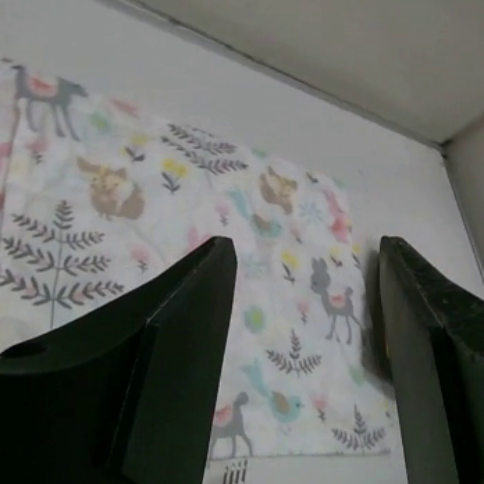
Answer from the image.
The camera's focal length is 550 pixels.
**Question:** How far does the TCP still need to travel forward to reach the level of the fork seen at 235,470?
**Answer:** 0.8 inches

**Question:** can u tell if the fork seen at 235,470 is left or right of gripper
**Answer:** Left

